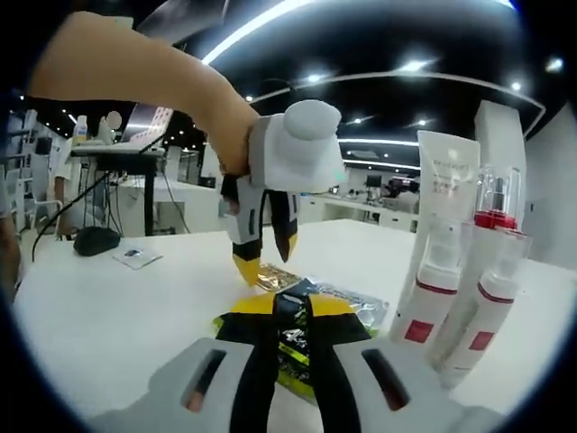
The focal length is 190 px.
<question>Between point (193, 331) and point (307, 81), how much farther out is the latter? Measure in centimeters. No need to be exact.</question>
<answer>253 cm</answer>
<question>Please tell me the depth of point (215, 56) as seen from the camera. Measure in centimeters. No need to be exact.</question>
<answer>187 cm</answer>
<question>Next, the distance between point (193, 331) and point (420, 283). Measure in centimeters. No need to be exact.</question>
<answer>18 cm</answer>
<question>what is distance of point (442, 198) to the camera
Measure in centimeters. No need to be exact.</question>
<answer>11 cm</answer>
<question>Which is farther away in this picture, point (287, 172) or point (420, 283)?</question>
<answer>Point (287, 172)</answer>
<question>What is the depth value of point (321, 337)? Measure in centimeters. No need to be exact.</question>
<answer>7 cm</answer>
